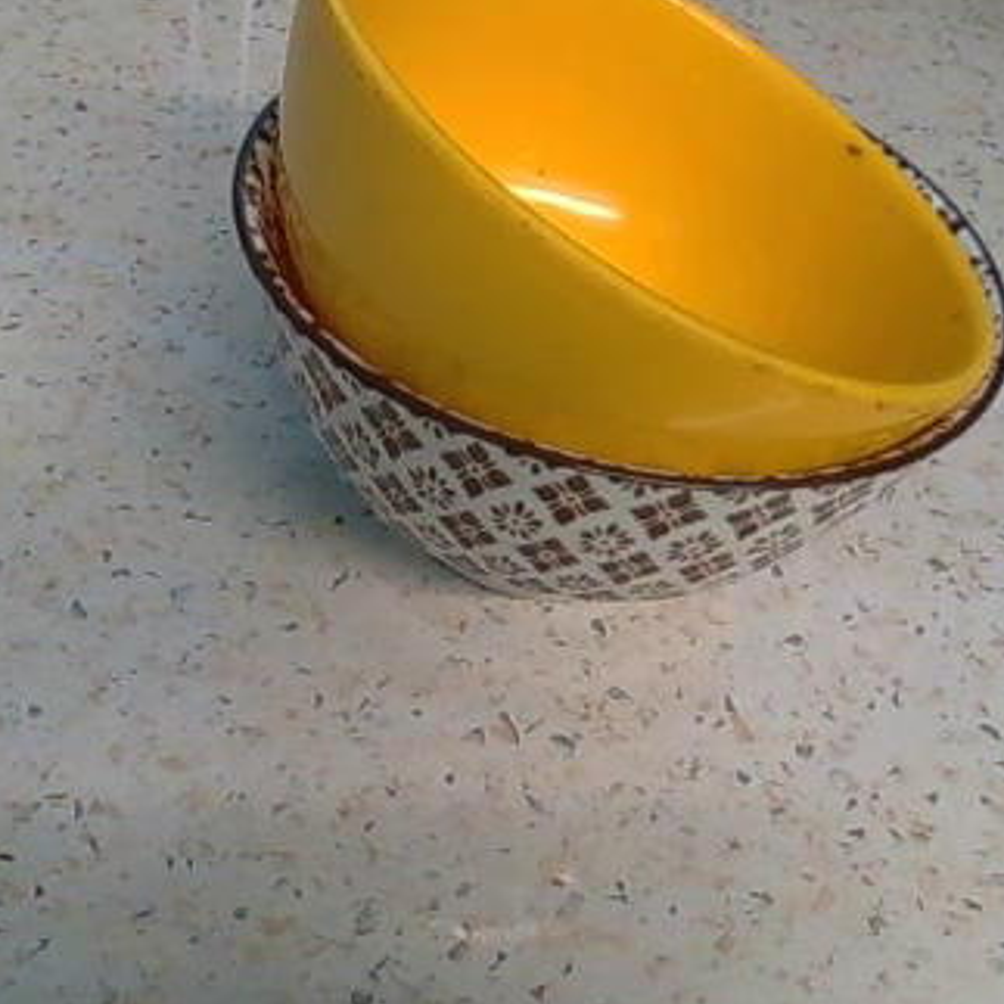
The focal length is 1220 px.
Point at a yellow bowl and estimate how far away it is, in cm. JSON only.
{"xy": [809, 296], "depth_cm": 20.1}
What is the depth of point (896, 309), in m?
0.188
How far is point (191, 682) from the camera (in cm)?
19.7
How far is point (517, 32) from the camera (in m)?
0.199
